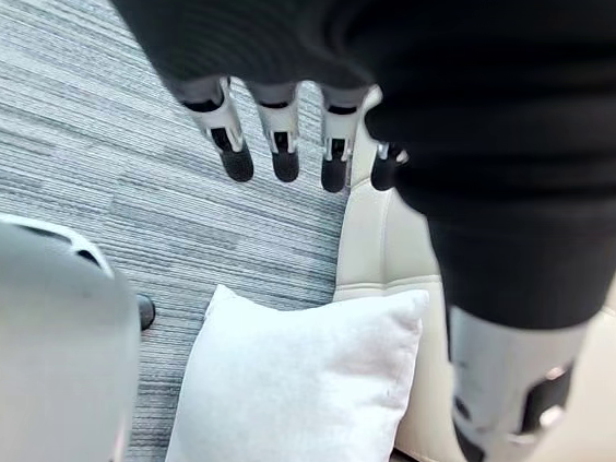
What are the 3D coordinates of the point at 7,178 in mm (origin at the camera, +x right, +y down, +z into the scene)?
(-421, -72, 501)

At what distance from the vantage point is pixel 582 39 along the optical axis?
36 mm

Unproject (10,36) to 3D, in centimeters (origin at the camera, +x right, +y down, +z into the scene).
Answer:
(-44.5, -29.0, 53.9)

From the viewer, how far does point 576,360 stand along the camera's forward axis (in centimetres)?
6.1

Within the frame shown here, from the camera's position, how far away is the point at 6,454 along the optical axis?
12.9 cm

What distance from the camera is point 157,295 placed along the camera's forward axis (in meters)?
0.535

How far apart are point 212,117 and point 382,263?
0.418 m

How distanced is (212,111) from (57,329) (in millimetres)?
122

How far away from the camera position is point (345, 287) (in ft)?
1.973

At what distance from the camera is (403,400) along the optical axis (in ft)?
1.051

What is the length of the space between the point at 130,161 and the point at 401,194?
0.590m

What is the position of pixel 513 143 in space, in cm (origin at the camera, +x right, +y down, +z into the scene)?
(2.7, -1.2, 4.3)

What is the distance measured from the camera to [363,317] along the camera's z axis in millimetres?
358

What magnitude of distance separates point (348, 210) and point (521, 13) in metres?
0.632

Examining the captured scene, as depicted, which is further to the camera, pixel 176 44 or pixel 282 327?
pixel 282 327

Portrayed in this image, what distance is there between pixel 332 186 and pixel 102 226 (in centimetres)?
46.9

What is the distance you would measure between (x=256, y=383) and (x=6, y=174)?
0.462 metres

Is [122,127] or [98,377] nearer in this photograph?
[98,377]

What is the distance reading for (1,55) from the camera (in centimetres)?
53.1

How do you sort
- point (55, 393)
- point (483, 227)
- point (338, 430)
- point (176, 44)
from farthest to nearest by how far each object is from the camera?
point (338, 430) > point (55, 393) > point (176, 44) > point (483, 227)

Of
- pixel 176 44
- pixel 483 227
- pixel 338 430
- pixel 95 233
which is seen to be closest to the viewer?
pixel 483 227

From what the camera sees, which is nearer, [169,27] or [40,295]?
[169,27]

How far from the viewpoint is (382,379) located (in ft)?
1.062
